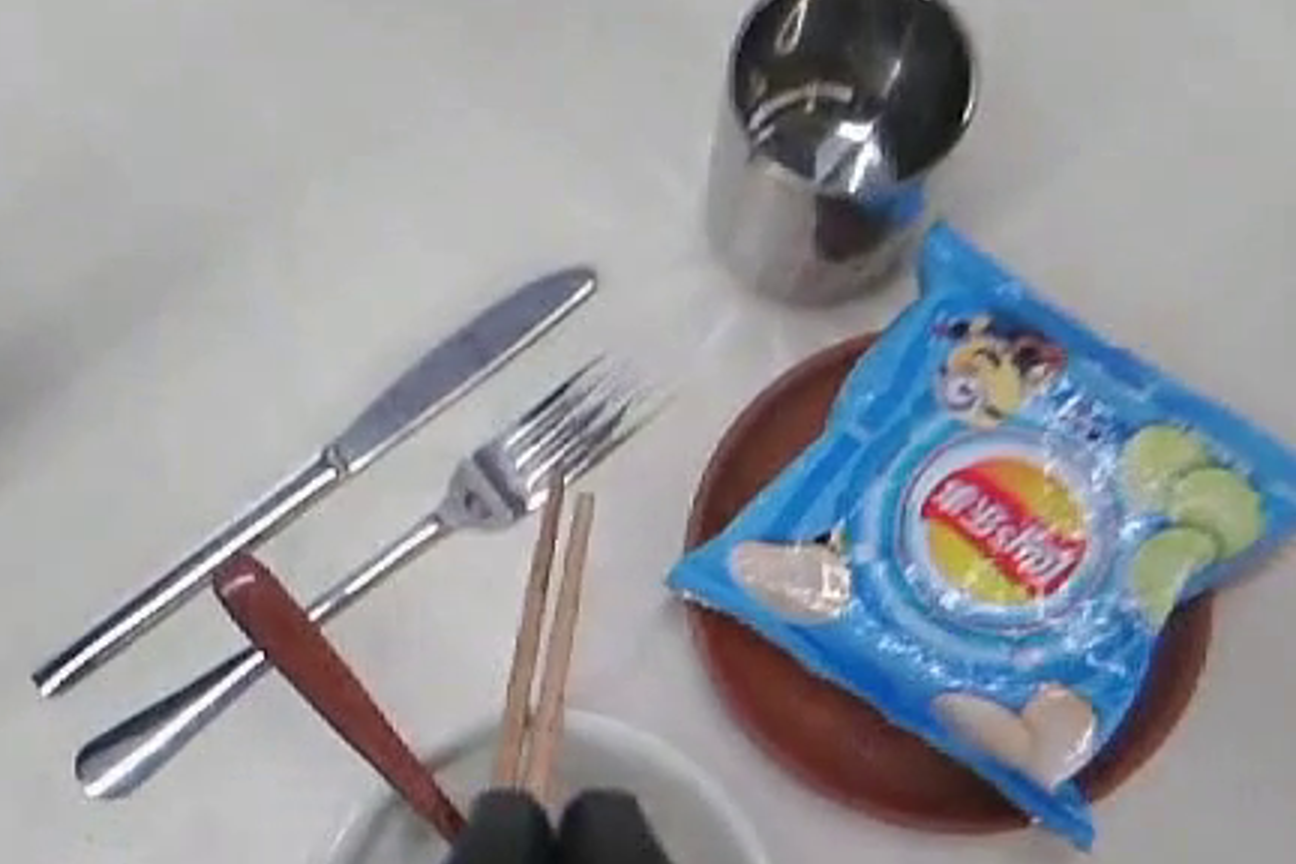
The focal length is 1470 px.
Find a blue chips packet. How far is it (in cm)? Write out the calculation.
Pixel: (1012, 496)
Edge pixels: (887, 716), (1123, 350)
Size in pixels = √((1123 − 887)² + (716 − 350)²) = 435 px
Real size ≈ 12.0 cm
Depth = focal length × real size / size in pixels = 1470 × 12.0 / 435 = 40.6 cm
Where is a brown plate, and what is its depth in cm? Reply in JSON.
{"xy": [820, 730], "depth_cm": 43.5}
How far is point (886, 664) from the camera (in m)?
0.407
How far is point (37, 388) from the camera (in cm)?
47.5
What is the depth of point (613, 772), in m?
0.418
